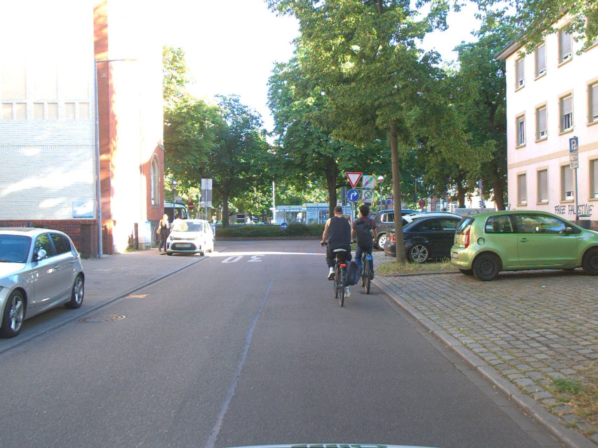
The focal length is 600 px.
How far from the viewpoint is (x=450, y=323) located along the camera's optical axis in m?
8.65

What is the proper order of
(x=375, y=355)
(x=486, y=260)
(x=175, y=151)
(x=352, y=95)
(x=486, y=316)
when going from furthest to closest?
(x=175, y=151) > (x=352, y=95) > (x=486, y=260) > (x=486, y=316) > (x=375, y=355)

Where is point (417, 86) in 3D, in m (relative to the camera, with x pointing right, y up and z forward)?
(2.81, 3.09, 14.21)

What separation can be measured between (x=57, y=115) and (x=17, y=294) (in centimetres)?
1875

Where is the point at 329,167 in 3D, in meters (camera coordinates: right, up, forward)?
(2.35, 4.16, 46.43)

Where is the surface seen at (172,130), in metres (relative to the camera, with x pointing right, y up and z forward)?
(-7.84, 5.53, 37.60)

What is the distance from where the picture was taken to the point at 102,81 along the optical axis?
82.3ft

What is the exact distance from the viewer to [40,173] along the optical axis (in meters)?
25.1

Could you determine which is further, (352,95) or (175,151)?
(175,151)

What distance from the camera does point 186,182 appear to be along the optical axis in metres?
48.0

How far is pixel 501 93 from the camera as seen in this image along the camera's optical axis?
3699 centimetres

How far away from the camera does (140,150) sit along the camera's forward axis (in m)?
29.9

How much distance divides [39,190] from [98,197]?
2410 millimetres

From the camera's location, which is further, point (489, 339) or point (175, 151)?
point (175, 151)

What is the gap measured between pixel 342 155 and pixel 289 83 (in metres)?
26.1

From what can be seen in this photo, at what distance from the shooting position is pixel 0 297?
798 centimetres

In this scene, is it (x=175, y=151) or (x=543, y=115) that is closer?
(x=543, y=115)

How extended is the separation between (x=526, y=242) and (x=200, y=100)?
26.8 metres

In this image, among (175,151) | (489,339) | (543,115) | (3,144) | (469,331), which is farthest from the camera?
(175,151)

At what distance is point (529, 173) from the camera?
31.6 meters

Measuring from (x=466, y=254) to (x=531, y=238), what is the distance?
1435mm

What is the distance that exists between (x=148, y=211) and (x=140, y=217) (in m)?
0.90

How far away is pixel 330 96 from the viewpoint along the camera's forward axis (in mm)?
15910
